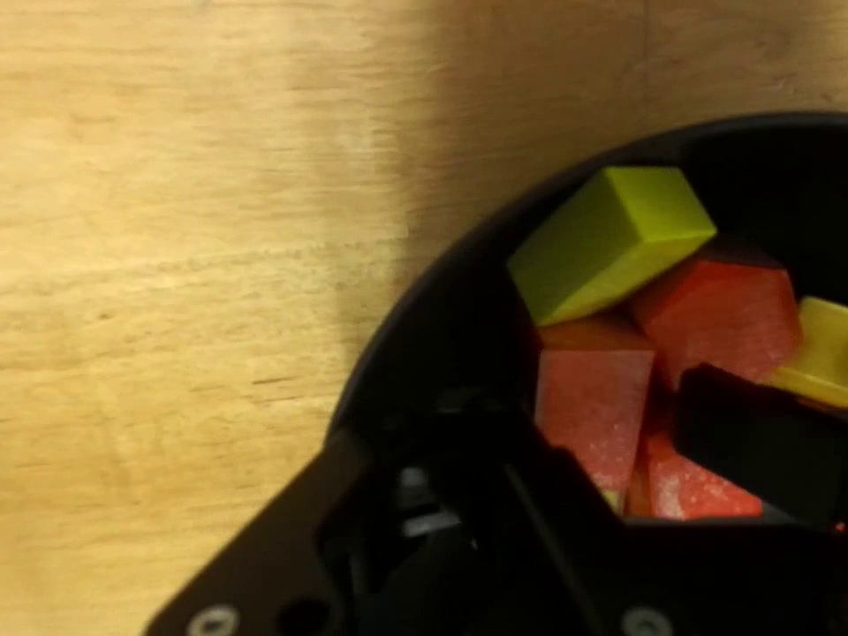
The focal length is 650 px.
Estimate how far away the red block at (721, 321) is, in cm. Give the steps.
Actual span: about 3.3 cm
Edge pixels: (658, 353), (791, 287)
Span in pixels = sqrt((791 - 658)^2 + (353 - 287)^2) = 148 px
Distance from the camera = focal length * actual span / span in pixels = 650 * 3.3 / 148 = 14.5 cm
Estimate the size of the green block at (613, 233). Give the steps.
Actual span: about 4.5 cm
Edge pixels: (521, 294), (688, 184)
Span in pixels = sqrt((688 - 521)^2 + (294 - 184)^2) = 200 px
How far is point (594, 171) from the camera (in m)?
0.14
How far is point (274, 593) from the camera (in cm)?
8.0
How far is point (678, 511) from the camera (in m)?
0.16
